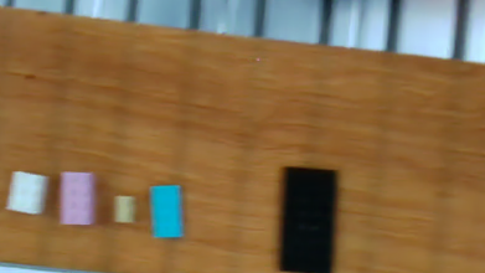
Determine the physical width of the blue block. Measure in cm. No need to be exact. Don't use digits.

two centimetres

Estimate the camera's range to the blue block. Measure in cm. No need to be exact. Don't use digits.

thirty-five centimetres

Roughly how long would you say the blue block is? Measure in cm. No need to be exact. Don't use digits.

three centimetres

